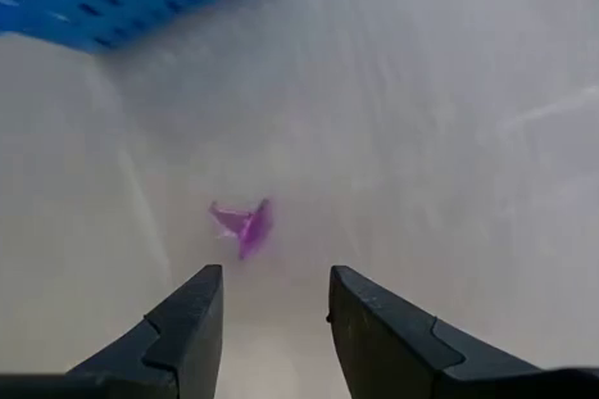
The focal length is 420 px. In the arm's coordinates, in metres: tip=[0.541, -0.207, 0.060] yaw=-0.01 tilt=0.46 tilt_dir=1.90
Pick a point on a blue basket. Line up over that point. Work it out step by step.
Blue basket: at (90, 21)
Spot straight below the gripper: (295, 278)
Error right in the picture ≈ -0.061 m
Error up in the picture ≈ 0.081 m
Picture right, in the arm's axes = (cos(yaw), sin(yaw)) = (cos(-0.01), sin(-0.01)) = (1.000, -0.010)
Picture up, in the arm's axes = (-sin(yaw), cos(yaw)) = (0.010, 1.000)
Move = error right × picture right + error up × picture up = -0.061 × (1.000, -0.010) + 0.081 × (0.010, 1.000) = (-0.060, 0.082) m
Goal = tip + move = (0.541, -0.207) + (-0.060, 0.082) = (0.481, -0.125) m
Distance to move = √((-0.060)² + 0.082²) = 0.102 m
Already lined up (within 0.02 m)? 0.102 ≥ 0.02, so no
